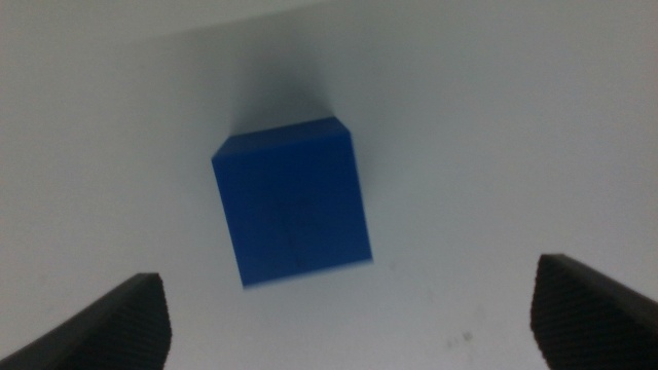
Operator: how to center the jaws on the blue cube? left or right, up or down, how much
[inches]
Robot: left 0.8 and up 0.6
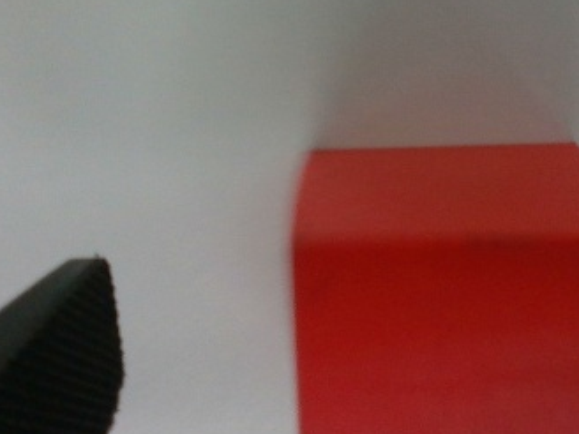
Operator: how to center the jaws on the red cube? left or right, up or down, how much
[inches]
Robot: right 0.6 and up 0.6
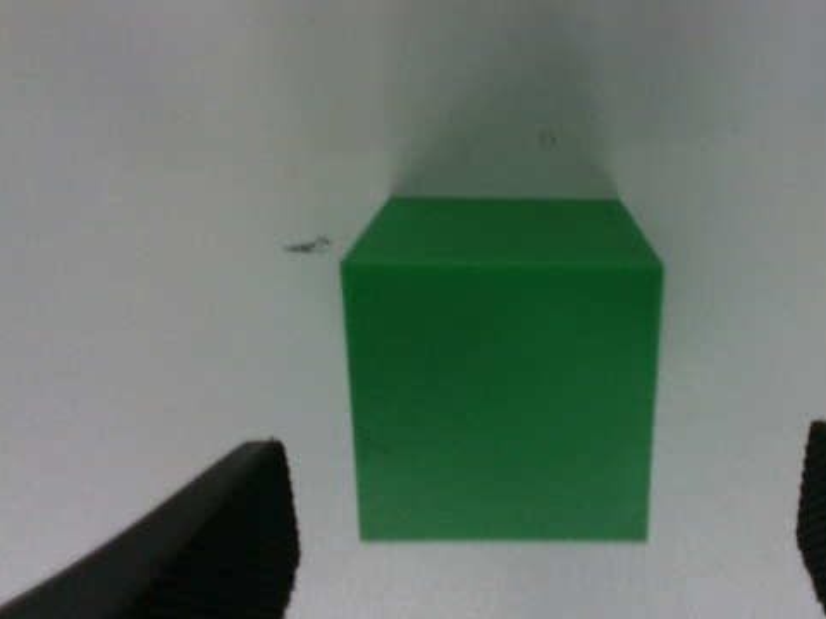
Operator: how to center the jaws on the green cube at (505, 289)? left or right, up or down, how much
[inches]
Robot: left 0.3 and up 1.4
